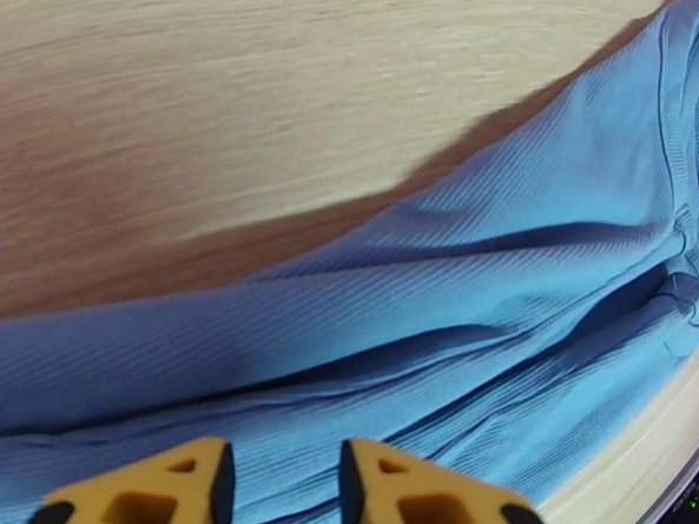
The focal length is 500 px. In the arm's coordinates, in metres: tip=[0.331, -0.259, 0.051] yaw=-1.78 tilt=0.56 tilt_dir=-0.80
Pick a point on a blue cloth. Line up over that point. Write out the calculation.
Blue cloth: pixel (487, 329)
Where the gripper would land: (255, 410)
Offset right in the picture: about 0.075 m
Offset up in the picture: about 0.012 m
Picture right, in the arm's axes = (cos(yaw), sin(yaw)) = (cos(-1.78), sin(-1.78)) = (-0.208, -0.978)
Picture up, in the arm's axes = (-sin(yaw), cos(yaw)) = (0.978, -0.208)
Move = offset right * picture right + offset up * picture up = 0.075 * (-0.208, -0.978) + 0.012 * (0.978, -0.208) = (-0.004, -0.076) m
Target = tip + move = (0.331, -0.259) + (-0.004, -0.076) = (0.327, -0.335) m
Length of the move = sqrt((-0.004)^2 + (-0.076)^2) = 0.076 m
Lined up already (within 0.02 m)? 0.076 >= 0.02, so no
